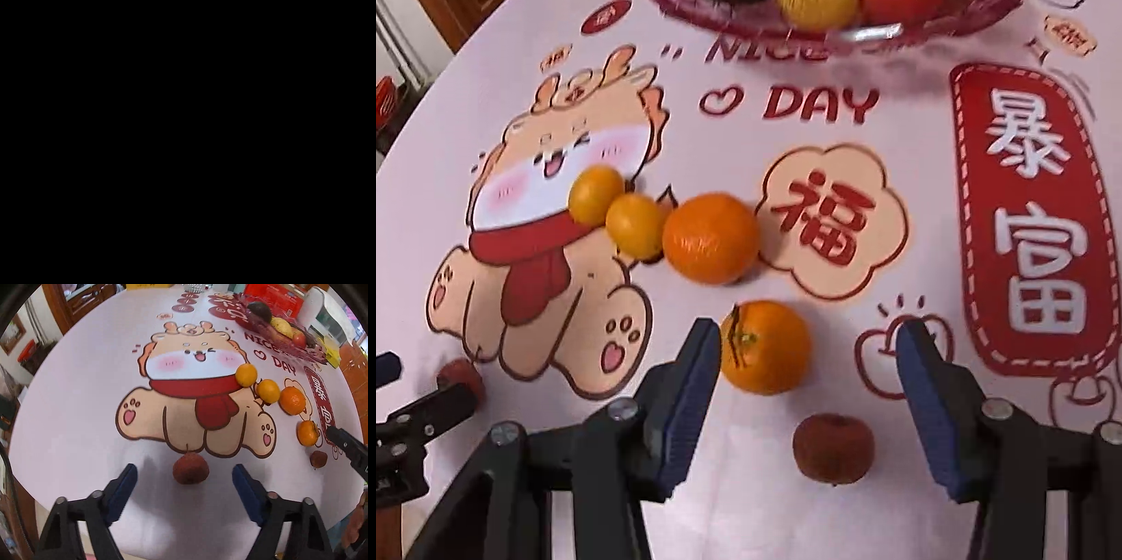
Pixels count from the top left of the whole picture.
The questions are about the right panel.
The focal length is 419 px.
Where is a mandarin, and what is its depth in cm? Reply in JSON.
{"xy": [766, 347], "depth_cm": 15.1}
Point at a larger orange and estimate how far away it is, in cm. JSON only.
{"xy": [711, 237], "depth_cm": 17.5}
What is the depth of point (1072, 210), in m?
0.200
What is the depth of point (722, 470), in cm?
15.6
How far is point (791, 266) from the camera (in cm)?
20.2
